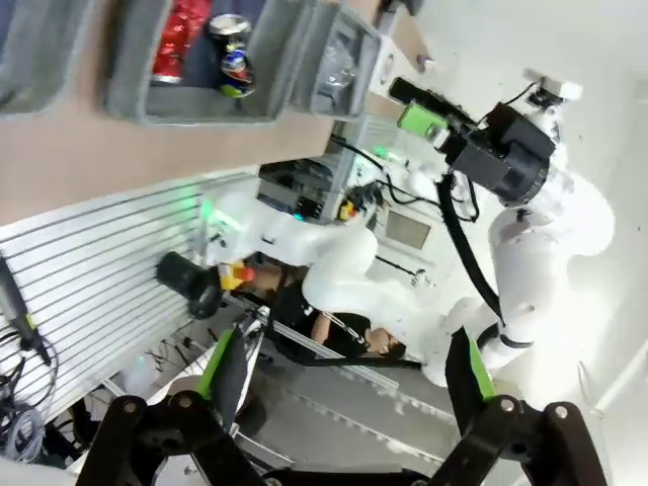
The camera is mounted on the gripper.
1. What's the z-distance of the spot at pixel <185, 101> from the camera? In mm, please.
about 431 mm
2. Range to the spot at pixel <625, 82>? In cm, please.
about 225.2 cm
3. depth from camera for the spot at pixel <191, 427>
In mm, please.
about 85 mm
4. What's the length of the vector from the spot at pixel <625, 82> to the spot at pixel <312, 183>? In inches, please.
about 116.7 in
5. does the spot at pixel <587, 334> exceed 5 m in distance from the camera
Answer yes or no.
no
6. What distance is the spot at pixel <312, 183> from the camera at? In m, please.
about 2.551 m
